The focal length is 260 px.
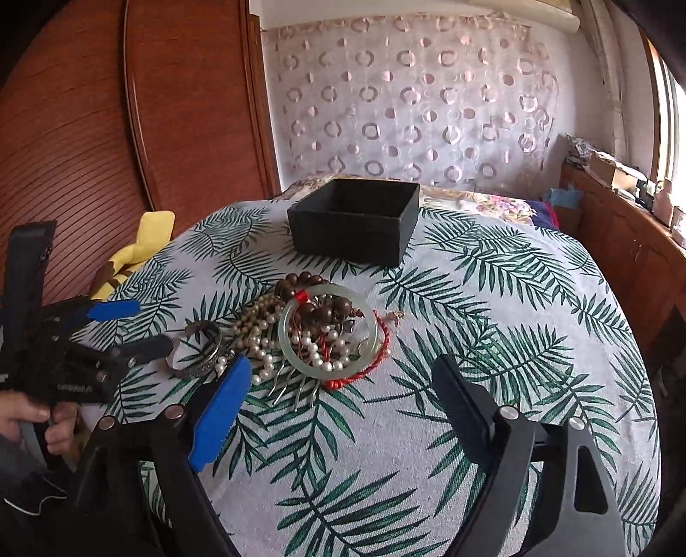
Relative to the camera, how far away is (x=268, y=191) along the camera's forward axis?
4.648 ft

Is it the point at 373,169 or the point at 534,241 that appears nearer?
the point at 534,241

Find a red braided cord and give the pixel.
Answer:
[386, 336]

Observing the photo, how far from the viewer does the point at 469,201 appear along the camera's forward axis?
116.5 centimetres

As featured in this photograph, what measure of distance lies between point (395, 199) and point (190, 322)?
0.296 m

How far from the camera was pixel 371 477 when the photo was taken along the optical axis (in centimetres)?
12.1

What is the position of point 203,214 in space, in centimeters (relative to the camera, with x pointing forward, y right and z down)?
(99.6, -59.4, -32.0)

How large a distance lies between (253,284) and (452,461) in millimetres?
247

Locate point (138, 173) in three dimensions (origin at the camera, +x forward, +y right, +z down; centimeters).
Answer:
(66.2, -72.3, -41.0)

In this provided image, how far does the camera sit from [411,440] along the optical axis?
0.445 feet

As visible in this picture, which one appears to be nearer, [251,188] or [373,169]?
[251,188]

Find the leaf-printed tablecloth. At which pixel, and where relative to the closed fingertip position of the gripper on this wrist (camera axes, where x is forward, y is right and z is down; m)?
(493, 300), offset (0.091, 0.142, -0.026)

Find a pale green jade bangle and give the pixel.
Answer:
(328, 334)

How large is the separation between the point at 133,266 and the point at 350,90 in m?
1.977

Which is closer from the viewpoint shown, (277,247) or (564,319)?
(564,319)

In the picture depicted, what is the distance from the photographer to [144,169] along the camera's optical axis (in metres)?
0.656

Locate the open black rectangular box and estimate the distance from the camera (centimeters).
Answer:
[356, 219], 25.3 centimeters

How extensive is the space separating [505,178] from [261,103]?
1.814 meters

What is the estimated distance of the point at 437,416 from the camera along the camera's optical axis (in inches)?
5.75

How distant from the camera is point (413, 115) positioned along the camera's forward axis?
1.644m

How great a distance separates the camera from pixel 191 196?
2.977 ft
